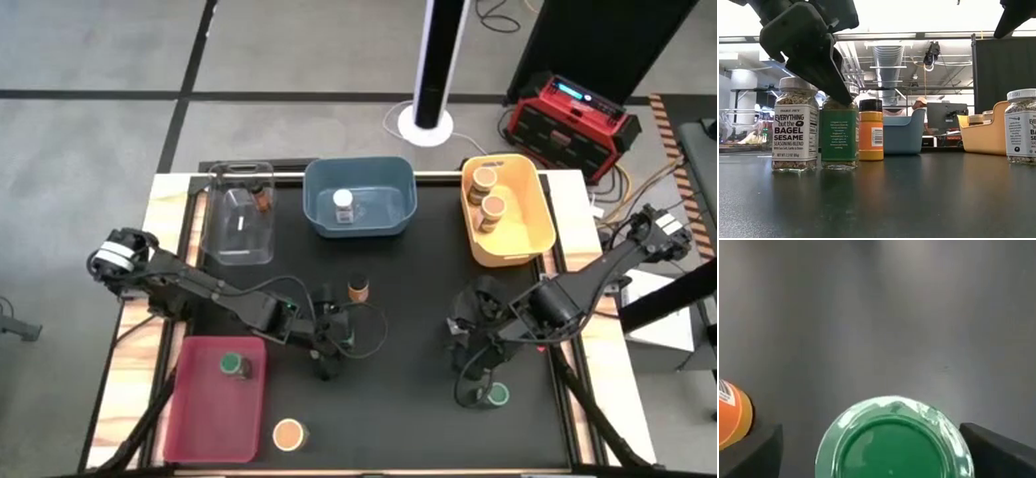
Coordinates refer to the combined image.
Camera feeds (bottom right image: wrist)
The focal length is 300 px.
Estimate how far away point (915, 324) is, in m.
0.212
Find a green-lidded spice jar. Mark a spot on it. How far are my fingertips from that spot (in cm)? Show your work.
Where the fingertips would meet: at (872, 435), depth ≈ 11.0 cm
Green-lidded spice jar: at (894, 470), depth ≈ 8.2 cm
Forward = object depth − fingertip depth = 8.2 − 11.0 = -2.8 cm
Right of the fingertips ≈ 0.4 cm
Down from the fingertips ≈ 0.5 cm
Straight-line distance = √(forward² + right² + down²) = √((-2.8)² + 0.4² + 0.5²) = 2.9 cm
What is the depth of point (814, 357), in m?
0.217
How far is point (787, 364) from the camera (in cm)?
21.9
